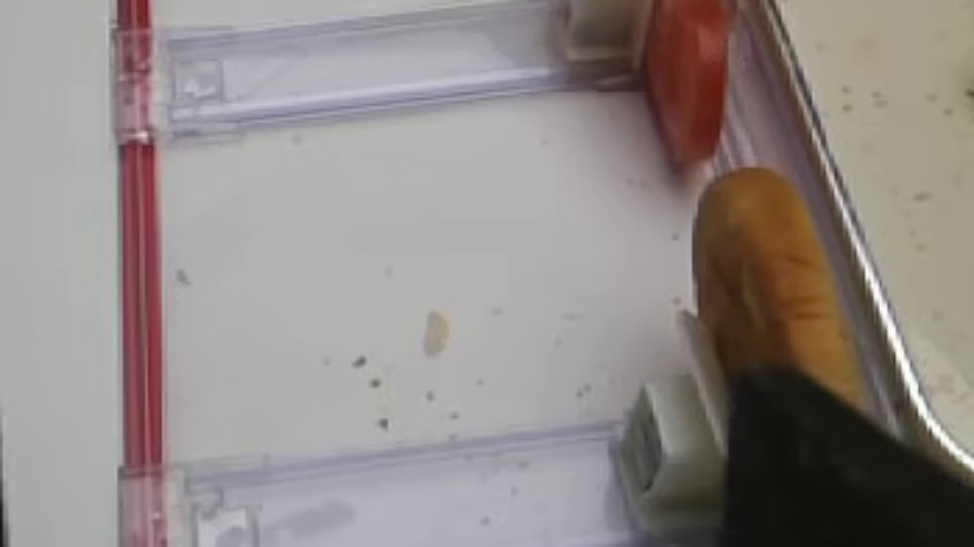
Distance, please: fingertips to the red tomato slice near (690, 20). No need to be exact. 25cm
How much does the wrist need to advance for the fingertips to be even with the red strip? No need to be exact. 22cm
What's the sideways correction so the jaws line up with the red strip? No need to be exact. 6cm to the left
